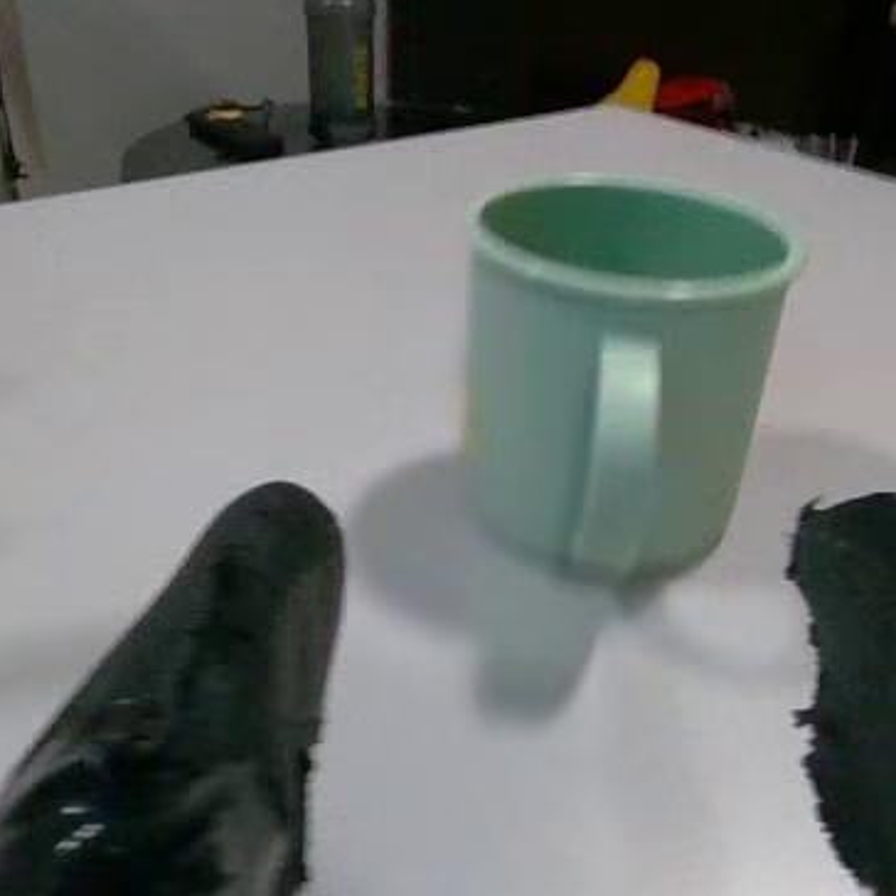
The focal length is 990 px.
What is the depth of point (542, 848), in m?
0.18
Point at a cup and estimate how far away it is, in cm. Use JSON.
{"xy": [628, 296], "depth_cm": 20.3}
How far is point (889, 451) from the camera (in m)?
0.29
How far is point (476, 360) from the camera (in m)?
0.24
